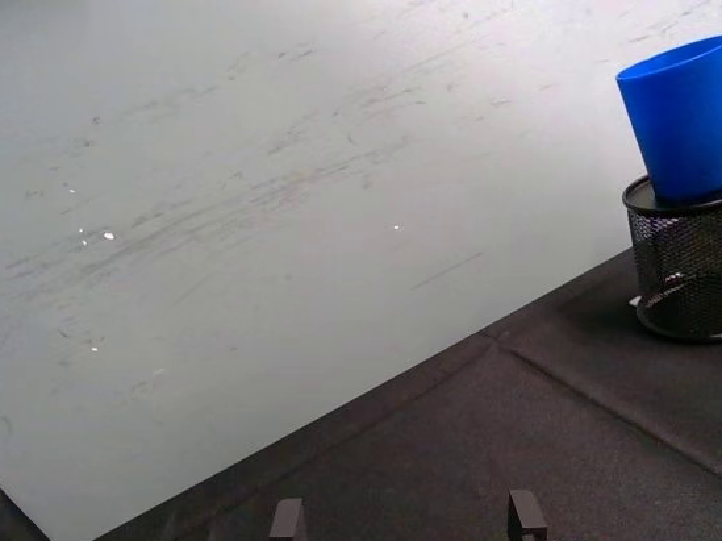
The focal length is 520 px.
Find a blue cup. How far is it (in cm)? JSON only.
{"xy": [677, 92], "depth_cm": 29.4}
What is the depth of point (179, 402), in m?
0.697
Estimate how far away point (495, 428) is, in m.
0.352
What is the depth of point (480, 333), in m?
0.468
